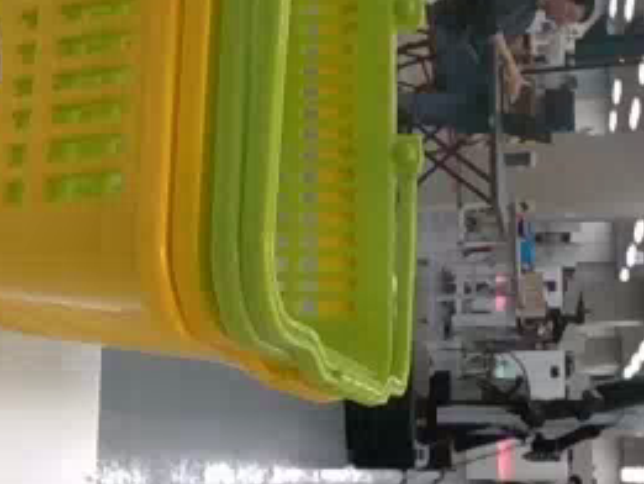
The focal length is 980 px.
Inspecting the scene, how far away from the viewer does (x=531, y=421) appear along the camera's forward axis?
4.41m

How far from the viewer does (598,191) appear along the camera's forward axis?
6.87 meters

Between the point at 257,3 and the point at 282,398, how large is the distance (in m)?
3.30

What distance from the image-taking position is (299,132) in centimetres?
55.2

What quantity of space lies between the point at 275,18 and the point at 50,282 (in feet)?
0.35

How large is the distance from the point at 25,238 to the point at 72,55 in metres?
0.06

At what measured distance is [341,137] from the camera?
544 millimetres

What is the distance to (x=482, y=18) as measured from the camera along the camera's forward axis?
15.483 ft

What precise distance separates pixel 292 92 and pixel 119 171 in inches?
10.76

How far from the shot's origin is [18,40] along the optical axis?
0.33m

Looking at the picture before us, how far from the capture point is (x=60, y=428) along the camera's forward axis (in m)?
0.59

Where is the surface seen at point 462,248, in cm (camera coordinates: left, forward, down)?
(-98.5, 675.4, 5.0)

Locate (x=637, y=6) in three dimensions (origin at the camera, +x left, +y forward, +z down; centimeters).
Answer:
(-257.2, 791.5, -191.3)

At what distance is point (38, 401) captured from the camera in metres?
0.56

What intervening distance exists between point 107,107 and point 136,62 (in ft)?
0.06

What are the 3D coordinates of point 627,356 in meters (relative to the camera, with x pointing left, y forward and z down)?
(-2.320, 7.190, 0.872)

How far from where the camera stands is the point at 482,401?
453.9 cm
